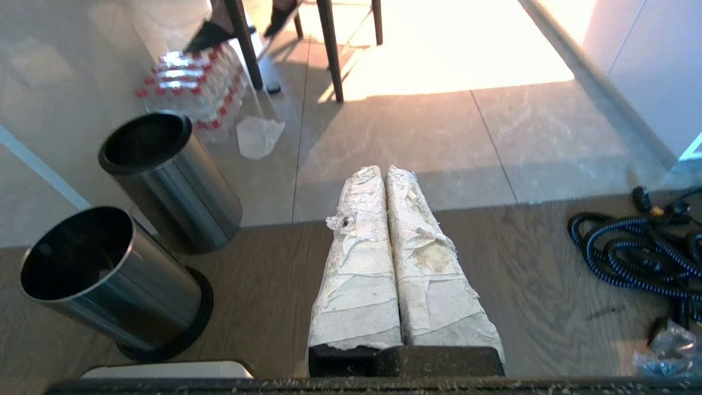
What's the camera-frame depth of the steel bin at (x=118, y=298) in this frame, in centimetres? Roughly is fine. 60cm.
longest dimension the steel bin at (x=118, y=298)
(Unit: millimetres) 366mm.
